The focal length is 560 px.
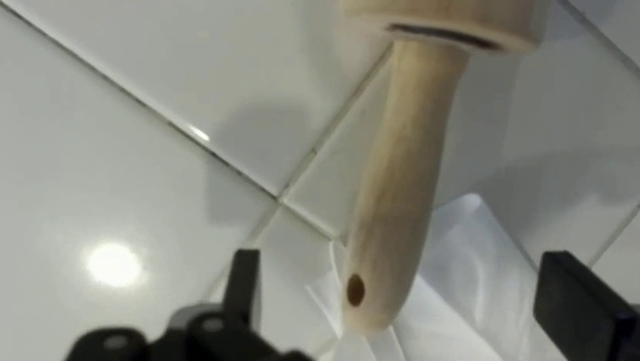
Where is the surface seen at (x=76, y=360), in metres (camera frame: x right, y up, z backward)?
(-0.045, -0.033, -0.101)

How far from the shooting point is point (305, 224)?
20.1 centimetres

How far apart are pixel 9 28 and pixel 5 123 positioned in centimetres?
3.0

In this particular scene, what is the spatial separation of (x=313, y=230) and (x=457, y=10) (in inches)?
3.49

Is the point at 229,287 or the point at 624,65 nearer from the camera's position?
the point at 229,287

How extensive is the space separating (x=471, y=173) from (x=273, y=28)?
86 millimetres

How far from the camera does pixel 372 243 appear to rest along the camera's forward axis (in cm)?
17.7

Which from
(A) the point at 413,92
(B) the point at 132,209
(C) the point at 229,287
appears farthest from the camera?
(B) the point at 132,209

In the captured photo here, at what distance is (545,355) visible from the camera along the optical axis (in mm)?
205

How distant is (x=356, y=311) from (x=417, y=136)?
5.9 cm

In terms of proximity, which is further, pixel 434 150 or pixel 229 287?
pixel 434 150

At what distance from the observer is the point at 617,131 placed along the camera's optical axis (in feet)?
0.692

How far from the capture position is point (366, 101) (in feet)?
0.643

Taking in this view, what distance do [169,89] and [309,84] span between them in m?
0.047

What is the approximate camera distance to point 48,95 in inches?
7.15

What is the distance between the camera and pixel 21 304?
7.56 inches

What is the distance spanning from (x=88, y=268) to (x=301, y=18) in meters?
0.112

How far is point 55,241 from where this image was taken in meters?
0.190

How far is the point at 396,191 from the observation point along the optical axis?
171 millimetres

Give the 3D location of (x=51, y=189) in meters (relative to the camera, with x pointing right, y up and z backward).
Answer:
(-0.090, -0.003, -0.187)

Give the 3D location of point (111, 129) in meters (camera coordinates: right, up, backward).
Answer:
(-0.069, 0.017, -0.186)

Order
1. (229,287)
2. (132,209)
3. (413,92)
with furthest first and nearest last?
(132,209) → (413,92) → (229,287)

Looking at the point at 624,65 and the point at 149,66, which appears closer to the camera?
the point at 149,66
